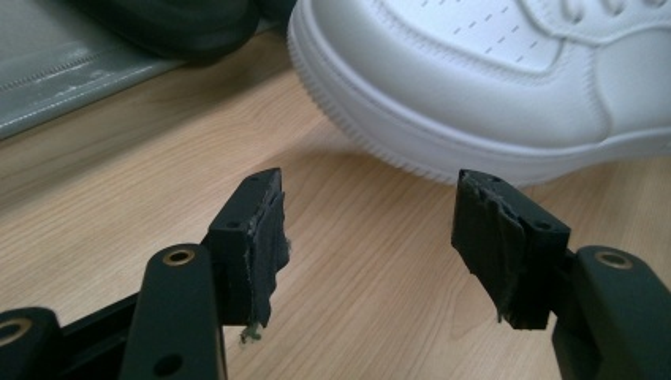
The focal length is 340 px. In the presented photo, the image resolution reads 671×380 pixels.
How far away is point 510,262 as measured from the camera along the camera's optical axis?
0.253 feet

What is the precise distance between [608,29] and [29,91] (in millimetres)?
284

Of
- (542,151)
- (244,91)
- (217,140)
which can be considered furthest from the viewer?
(244,91)

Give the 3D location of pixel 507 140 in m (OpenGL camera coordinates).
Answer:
(0.075, 0.022, -0.150)

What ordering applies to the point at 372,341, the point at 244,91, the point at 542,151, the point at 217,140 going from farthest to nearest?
the point at 244,91, the point at 217,140, the point at 372,341, the point at 542,151

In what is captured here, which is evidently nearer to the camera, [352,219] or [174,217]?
[174,217]

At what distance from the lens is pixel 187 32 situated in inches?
7.62

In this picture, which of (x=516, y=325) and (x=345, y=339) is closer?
(x=516, y=325)

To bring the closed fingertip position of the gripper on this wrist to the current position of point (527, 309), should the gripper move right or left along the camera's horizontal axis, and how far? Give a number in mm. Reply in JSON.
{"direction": "right", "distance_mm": 33}

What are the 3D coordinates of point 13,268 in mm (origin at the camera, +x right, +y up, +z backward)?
(-140, -34, -149)

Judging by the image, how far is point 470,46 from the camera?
140 mm

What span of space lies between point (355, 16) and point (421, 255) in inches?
5.47

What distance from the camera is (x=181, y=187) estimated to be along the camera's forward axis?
0.19 m

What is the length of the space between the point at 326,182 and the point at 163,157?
0.10m

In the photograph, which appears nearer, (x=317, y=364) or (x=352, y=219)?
(x=317, y=364)

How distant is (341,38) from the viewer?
0.14m

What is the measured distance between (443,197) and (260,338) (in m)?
0.15

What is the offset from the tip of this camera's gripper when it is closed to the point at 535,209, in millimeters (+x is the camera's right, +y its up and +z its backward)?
(36, -3, 34)

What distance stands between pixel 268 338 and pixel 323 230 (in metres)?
0.06

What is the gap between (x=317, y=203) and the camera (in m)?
0.21

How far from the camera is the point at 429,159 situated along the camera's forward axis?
16.0 centimetres

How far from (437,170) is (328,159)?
0.08 metres

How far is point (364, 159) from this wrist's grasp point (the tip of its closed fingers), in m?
0.12

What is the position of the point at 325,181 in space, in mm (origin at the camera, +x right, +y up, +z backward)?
(-7, 6, -215)

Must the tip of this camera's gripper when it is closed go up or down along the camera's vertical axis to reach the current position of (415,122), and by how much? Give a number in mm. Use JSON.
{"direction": "up", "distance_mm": 31}

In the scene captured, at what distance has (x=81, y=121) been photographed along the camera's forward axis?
0.19 metres

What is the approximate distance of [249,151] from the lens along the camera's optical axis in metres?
0.21
